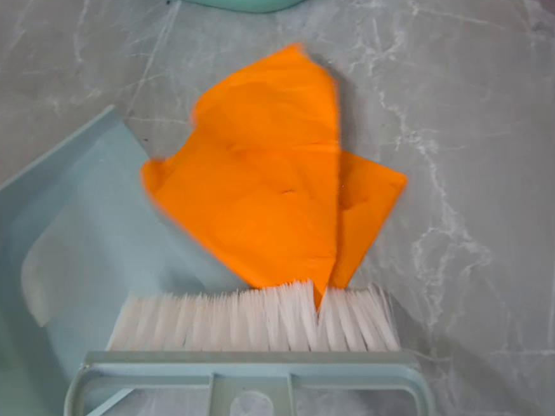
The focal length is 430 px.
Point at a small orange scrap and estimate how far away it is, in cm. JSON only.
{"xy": [286, 204], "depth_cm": 18.6}
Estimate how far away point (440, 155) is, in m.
0.188
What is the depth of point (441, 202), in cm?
18.1
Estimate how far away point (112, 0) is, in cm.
26.9
